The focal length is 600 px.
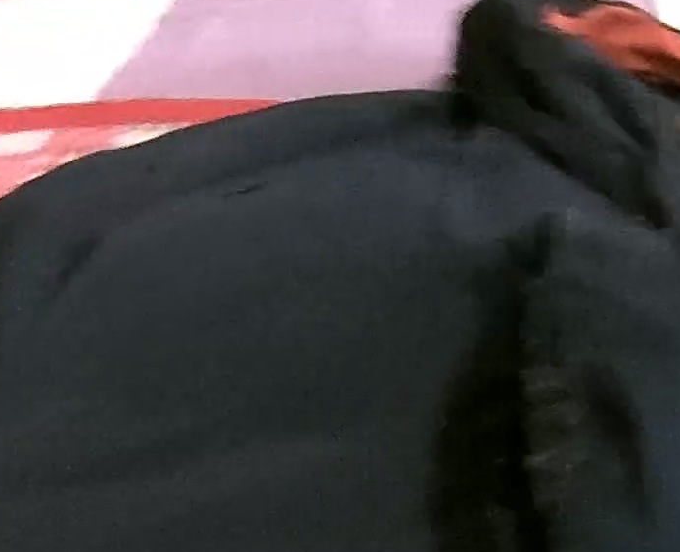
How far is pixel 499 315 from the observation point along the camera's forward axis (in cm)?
14.3

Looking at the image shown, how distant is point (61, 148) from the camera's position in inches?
10.32

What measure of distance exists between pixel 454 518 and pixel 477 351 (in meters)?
0.04

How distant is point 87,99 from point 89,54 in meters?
0.06

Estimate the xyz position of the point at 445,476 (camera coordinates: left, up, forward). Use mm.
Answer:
(-21, -39, 119)

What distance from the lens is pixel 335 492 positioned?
0.12m

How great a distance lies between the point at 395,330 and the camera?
0.14 m

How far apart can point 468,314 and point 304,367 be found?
0.04 m

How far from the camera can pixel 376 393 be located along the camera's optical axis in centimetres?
13.3

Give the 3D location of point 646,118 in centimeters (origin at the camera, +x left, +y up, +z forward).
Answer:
(-9.7, 5.5, 18.2)

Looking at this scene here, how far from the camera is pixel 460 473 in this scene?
11.9cm

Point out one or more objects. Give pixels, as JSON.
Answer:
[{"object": "folded sleeve", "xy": [629, 480]}, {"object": "dark navy jacket", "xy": [171, 400]}]

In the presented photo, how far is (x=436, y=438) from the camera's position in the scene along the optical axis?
0.12 metres

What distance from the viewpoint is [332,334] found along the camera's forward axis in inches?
5.53
